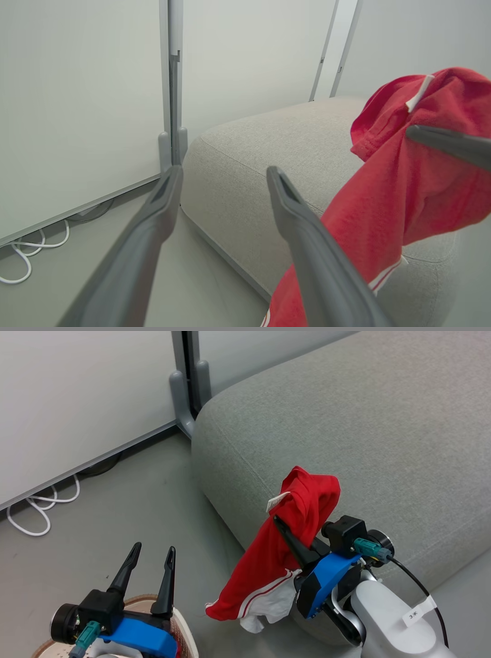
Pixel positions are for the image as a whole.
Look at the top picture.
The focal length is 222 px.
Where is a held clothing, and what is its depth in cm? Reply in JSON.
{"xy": [395, 199], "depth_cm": 15.6}
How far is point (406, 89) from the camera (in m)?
0.177
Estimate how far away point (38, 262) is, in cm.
54.6
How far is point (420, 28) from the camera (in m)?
0.977
